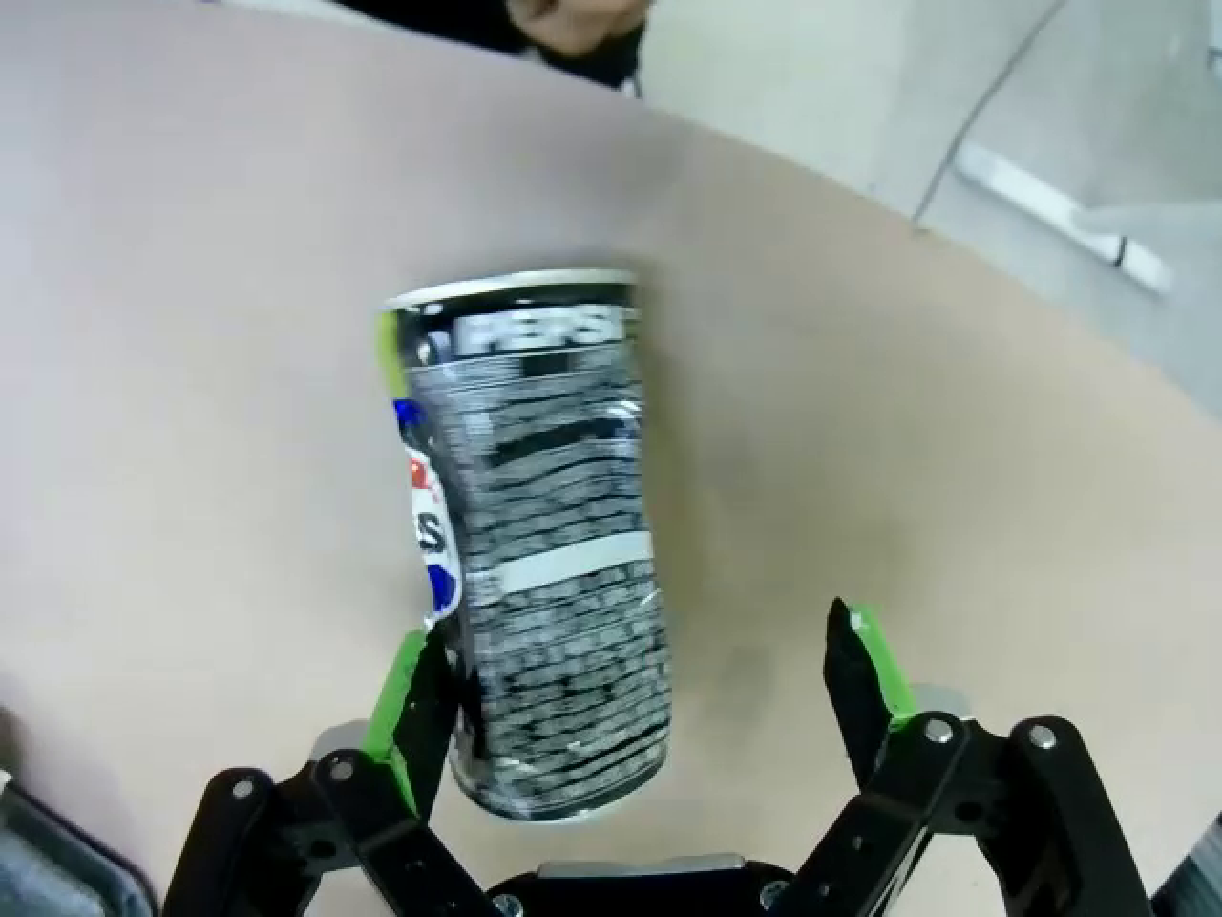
the dented Pepsi can, width
Answer in a sentence.
Answer:
The real width of the dented Pepsi can is roughly 0.044m.
what depth is the dented Pepsi can at
Answer in a sentence.
Answer:
From where the picture was taken, the dented Pepsi can is about 0.122m away.
